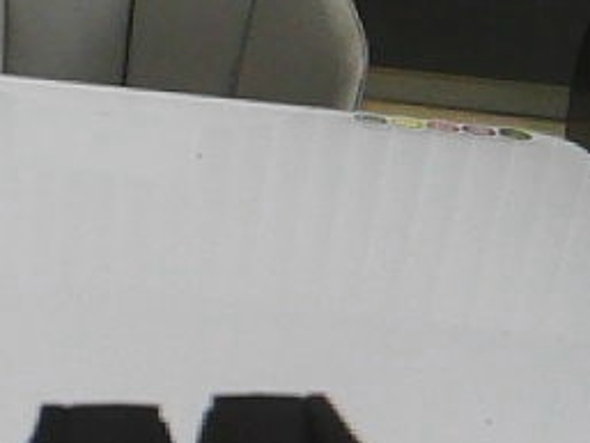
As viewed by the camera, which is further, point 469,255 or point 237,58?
point 237,58

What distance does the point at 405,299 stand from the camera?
61.9cm

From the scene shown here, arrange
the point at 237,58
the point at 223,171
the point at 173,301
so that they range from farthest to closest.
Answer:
the point at 237,58 → the point at 223,171 → the point at 173,301

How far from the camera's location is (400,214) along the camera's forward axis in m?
0.72

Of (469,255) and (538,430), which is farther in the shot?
(469,255)

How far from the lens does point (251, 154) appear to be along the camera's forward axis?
0.78 metres

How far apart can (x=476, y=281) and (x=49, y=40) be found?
0.64 m

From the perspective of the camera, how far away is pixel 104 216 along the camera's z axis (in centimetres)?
65.7

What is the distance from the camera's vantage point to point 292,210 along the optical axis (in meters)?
0.71

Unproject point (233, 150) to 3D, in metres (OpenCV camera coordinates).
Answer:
(-0.043, -0.050, 0.788)

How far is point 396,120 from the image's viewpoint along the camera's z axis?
0.90m

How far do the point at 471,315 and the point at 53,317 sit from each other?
22.1cm

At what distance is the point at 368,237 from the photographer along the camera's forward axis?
2.255 feet

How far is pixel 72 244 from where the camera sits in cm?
61.6

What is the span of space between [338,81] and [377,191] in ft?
1.04

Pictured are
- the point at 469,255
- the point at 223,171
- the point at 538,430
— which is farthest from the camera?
the point at 223,171

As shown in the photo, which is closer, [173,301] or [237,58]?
[173,301]

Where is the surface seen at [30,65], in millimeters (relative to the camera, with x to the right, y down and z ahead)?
(-271, -161, 1137)

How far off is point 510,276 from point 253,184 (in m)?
0.17

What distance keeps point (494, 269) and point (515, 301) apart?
40 millimetres

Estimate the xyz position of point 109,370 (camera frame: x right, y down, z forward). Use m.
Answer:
(-0.084, 0.067, 0.507)

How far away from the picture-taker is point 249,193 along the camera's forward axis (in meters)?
0.72

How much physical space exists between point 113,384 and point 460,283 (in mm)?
230
